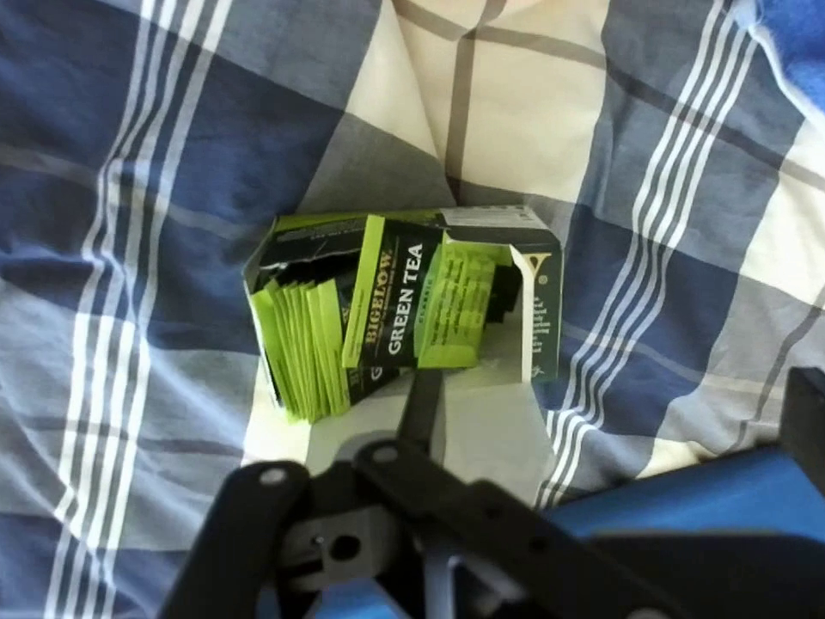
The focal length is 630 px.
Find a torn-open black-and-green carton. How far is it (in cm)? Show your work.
Position in the image: (412, 289)
Endpoints: (254, 320), (560, 305)
Apparent span = √((560 - 254)² + (320 - 305)²) = 306 px
Physical span ≈ 13.3 cm
Distance = focal length × physical span / apparent span = 630 × 13.3 / 306 = 27.4 cm
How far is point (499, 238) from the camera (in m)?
0.28
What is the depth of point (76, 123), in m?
0.28
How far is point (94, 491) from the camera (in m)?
0.37
